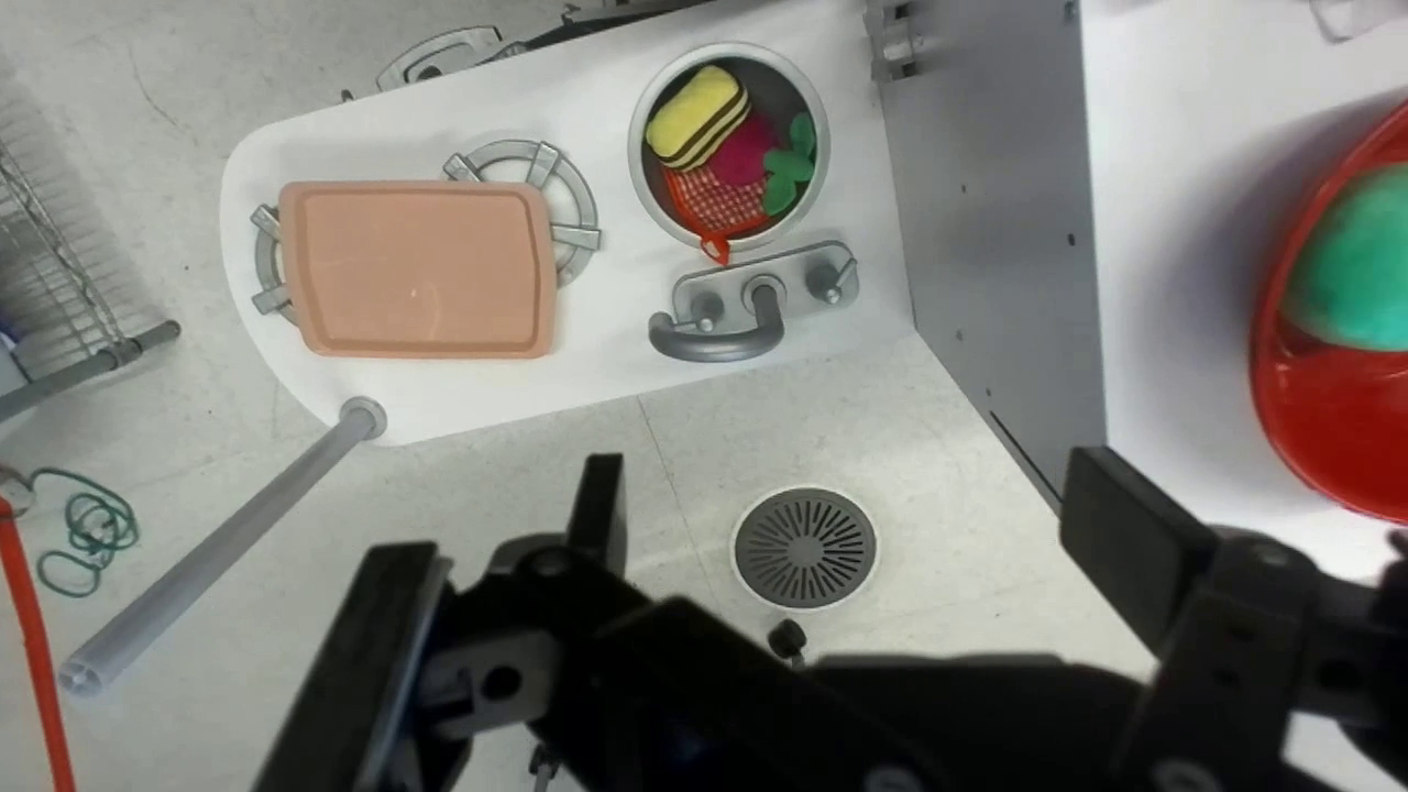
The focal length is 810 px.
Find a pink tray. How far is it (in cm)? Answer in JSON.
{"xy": [424, 270], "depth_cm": 68.0}
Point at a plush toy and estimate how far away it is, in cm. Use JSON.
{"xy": [692, 109], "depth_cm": 64.2}
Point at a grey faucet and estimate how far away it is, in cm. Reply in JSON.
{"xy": [721, 343], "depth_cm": 56.2}
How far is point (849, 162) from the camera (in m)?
0.647
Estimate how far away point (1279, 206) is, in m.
0.291
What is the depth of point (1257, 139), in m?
0.284
